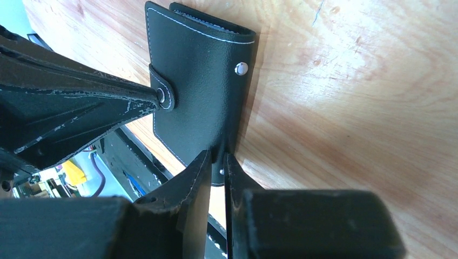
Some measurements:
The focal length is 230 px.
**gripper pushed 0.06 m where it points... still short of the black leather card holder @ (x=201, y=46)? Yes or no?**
No.

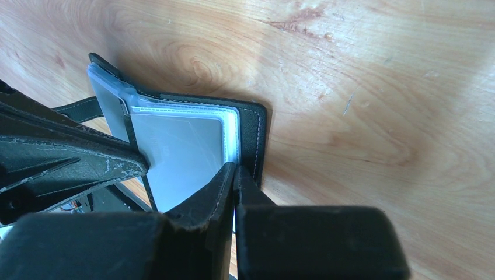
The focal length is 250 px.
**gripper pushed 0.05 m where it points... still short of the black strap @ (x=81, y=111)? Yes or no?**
Yes.

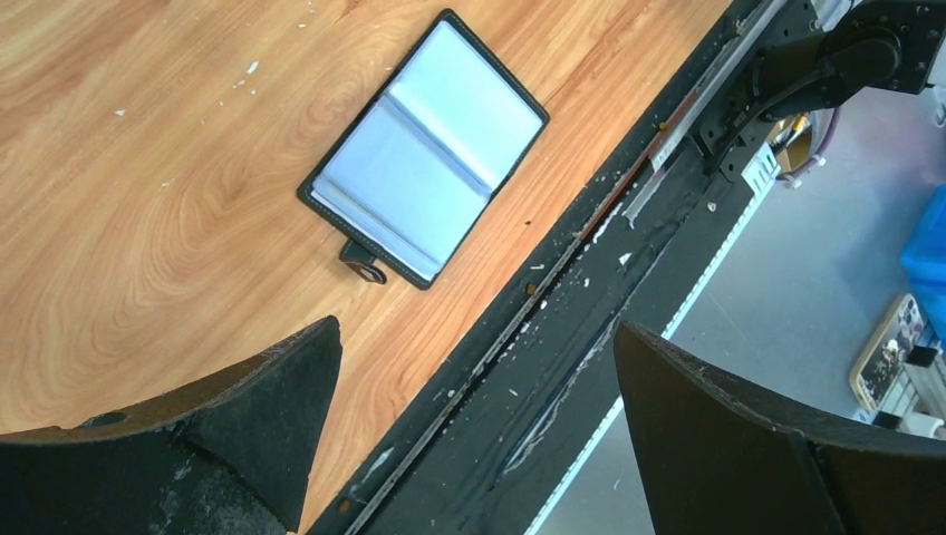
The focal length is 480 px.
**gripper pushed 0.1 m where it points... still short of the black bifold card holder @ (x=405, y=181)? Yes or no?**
Yes.

